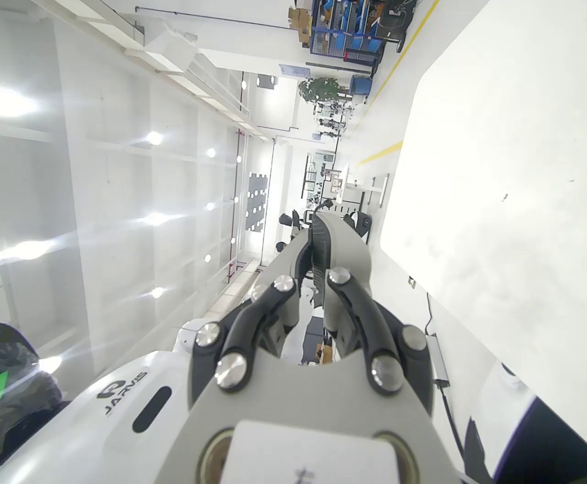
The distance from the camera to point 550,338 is 21.3 cm.
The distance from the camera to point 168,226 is 542.3 cm.
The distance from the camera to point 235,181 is 795.2 cm.
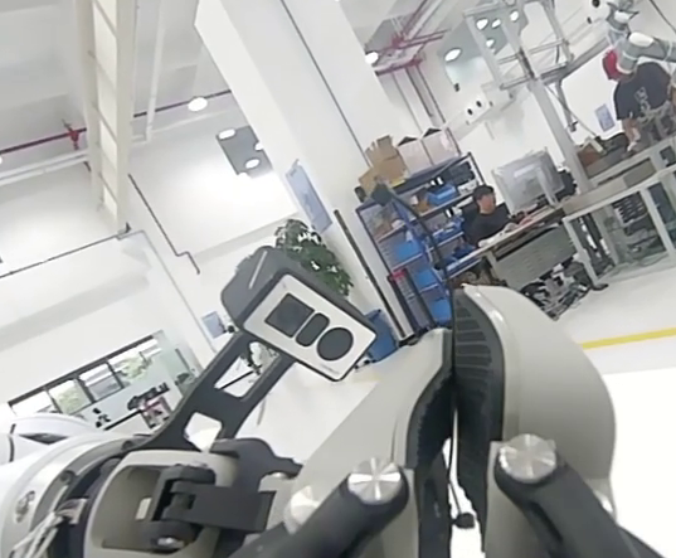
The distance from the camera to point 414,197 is 504.6 cm.
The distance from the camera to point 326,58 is 539.8 cm.
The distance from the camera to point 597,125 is 446.8 cm.
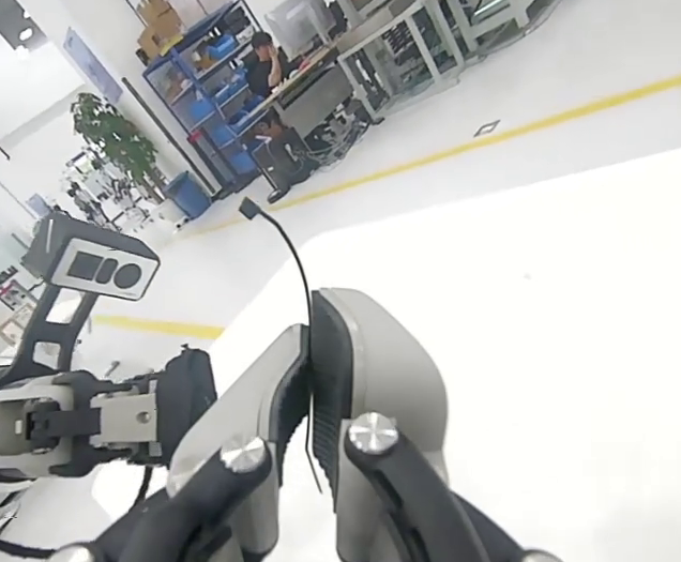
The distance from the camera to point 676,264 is 39.6 cm.
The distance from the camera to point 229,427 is 8.9 cm.
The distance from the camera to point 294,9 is 421.7 cm.
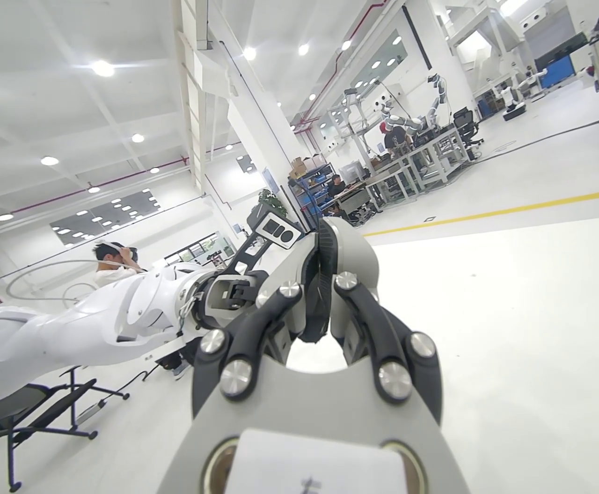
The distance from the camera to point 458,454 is 19.5 cm.
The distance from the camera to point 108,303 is 28.3 cm.
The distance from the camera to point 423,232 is 239.3 cm.
